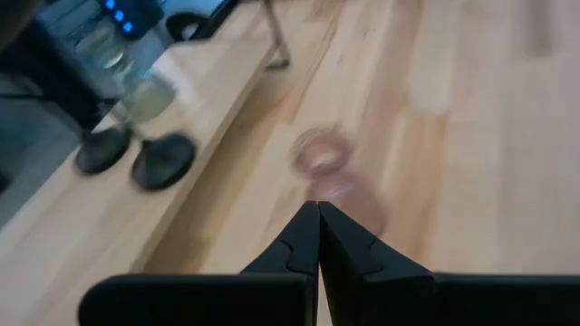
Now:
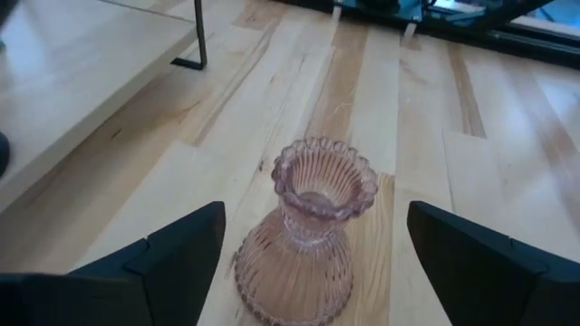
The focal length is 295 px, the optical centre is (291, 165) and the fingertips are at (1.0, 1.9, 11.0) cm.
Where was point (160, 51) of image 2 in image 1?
[254, 66]
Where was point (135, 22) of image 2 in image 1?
[235, 51]
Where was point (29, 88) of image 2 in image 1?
[195, 110]
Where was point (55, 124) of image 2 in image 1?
[212, 122]
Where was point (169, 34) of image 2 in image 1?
[257, 53]
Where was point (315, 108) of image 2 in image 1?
[377, 72]
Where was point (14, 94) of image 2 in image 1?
[189, 115]
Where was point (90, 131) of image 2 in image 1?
[228, 127]
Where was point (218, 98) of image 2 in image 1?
[302, 85]
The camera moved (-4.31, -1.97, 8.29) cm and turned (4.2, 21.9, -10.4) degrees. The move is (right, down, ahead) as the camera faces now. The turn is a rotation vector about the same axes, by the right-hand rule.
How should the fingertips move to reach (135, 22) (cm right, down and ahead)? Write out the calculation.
Same point in image 1: (235, 51)
Lens distortion: small, but the parallax is too slight for a reliable depth
Estimated depth ≈ 26.6 cm
Right of the camera ≈ -14.3 cm
Down from the camera ≈ -13.1 cm
Offset = (right, down, depth) - fingertips = (-14.3, -13.1, 26.6) - (1.0, 1.9, 11.0) = (-15.3, -15.0, 15.6) cm
Between the fingers? no
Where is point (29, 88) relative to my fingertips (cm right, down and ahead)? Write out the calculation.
Same point in image 1: (195, 110)
Lens distortion: small, but the parallax is too slight for a reliable depth
Estimated depth ≈ 18.9 cm
Right of the camera ≈ -17.1 cm
Down from the camera ≈ -5.0 cm
Offset = (right, down, depth) - fingertips = (-17.1, -5.0, 18.9) - (1.0, 1.9, 11.0) = (-18.1, -6.9, 7.9) cm
Between the fingers? no
